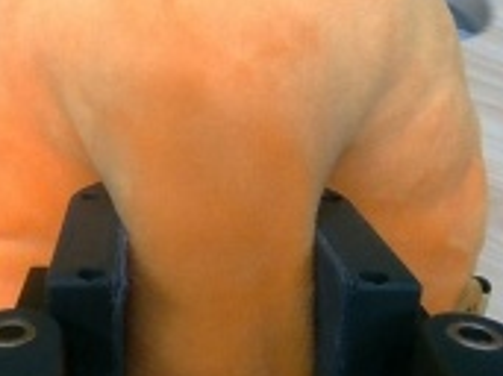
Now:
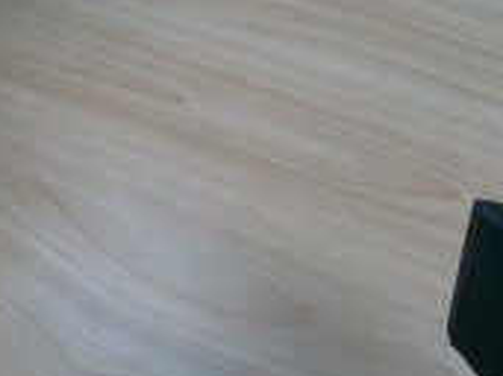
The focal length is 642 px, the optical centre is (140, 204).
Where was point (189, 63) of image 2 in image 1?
hidden
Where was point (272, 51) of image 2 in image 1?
hidden
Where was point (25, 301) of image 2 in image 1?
out of view
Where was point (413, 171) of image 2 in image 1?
hidden
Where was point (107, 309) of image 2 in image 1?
hidden
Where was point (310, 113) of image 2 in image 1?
hidden
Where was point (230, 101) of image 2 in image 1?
hidden
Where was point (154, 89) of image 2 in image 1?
hidden
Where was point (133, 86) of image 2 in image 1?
hidden
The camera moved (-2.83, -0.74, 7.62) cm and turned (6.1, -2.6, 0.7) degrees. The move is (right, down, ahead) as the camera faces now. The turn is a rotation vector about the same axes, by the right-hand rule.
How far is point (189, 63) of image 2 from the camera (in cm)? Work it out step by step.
Match in image 1: hidden, so can't triangulate
Estimated depth ≈ 25.0 cm
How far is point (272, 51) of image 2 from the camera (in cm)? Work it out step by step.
Match in image 1: hidden, so can't triangulate
Estimated depth ≈ 25.1 cm
